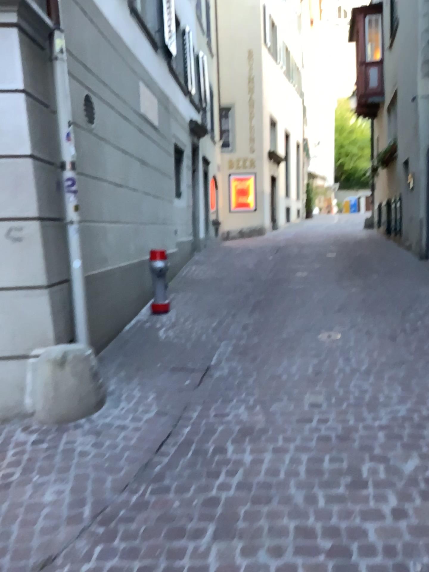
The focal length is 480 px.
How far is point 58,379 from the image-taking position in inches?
121

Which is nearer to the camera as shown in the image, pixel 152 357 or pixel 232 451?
pixel 232 451

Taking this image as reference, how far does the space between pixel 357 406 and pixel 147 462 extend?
4.48ft

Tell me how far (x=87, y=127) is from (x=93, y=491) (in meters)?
3.09

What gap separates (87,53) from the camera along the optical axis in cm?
432

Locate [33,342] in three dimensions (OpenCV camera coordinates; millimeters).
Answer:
(-1249, 431, 3322)

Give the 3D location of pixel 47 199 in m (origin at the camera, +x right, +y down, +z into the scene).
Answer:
(-1.16, -0.56, 3.34)

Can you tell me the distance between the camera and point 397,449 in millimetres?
2391

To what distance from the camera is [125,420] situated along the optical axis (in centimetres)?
309

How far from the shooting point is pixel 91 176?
4.30m

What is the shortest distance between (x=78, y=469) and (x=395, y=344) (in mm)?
2700

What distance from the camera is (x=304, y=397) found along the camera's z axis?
3.24m

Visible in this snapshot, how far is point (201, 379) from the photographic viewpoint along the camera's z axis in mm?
3680

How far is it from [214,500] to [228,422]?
31.5 inches

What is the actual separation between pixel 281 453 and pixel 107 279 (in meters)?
2.59

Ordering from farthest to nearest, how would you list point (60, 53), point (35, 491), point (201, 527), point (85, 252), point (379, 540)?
point (85, 252)
point (60, 53)
point (35, 491)
point (201, 527)
point (379, 540)

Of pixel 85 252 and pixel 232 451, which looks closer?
pixel 232 451

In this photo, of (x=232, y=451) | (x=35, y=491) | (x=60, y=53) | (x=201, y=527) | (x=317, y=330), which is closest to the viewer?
(x=201, y=527)

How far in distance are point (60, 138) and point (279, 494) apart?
8.94ft

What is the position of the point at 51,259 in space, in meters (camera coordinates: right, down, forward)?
(-1.13, -0.14, 3.33)

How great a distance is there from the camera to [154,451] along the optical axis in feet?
8.91

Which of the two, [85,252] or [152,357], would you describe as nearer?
[85,252]

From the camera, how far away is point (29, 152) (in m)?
3.28
